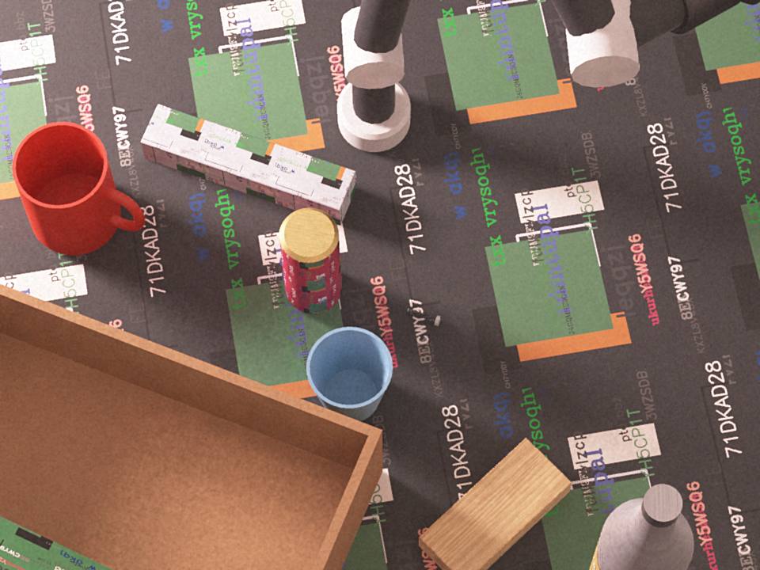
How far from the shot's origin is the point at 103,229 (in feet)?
6.966

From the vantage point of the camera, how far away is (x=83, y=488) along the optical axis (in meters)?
2.057

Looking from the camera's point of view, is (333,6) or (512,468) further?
(333,6)

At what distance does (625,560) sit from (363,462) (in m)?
0.254

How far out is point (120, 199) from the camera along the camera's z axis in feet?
6.772

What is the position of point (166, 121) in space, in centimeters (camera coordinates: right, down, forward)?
(-20.3, -15.6, 215.5)

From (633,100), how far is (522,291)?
0.229 m

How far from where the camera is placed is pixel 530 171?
217.6 centimetres

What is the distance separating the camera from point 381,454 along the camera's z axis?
6.586 feet

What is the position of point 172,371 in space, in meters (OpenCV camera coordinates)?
(-0.184, 0.077, 2.010)

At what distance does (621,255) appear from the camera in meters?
2.143

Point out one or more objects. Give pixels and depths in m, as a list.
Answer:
- can (311, 260): 2.001 m
- box (248, 163): 2.138 m

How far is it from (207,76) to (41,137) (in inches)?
8.05

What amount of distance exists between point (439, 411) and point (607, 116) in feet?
1.126

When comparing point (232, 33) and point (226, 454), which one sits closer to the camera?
point (226, 454)

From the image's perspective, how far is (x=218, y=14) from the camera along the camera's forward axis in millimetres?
2241

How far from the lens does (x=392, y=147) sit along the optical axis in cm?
218.6
